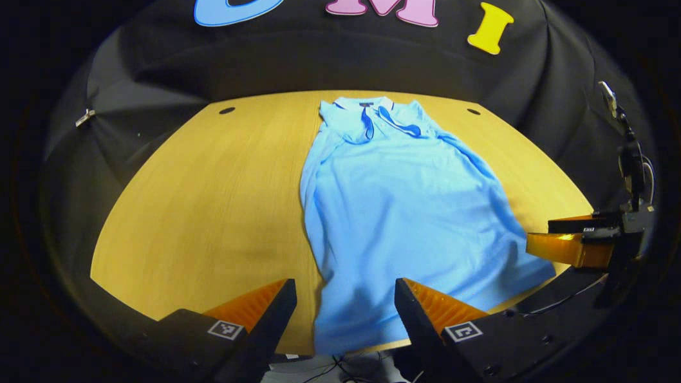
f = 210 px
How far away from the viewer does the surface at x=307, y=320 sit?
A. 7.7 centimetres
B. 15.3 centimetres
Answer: B
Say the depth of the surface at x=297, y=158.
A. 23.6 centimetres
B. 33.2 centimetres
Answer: B
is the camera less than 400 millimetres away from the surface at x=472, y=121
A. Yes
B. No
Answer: B
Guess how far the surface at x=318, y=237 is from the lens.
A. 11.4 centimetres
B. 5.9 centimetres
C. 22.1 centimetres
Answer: C
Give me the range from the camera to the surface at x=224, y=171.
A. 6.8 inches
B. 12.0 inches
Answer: B
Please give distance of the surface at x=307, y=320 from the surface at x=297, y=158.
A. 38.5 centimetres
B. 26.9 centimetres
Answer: B
